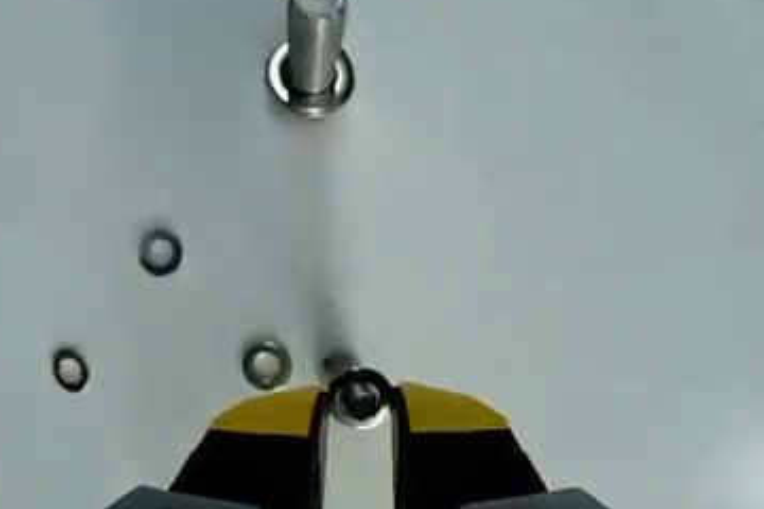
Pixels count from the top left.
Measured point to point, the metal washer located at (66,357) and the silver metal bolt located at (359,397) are 5 inches apart.
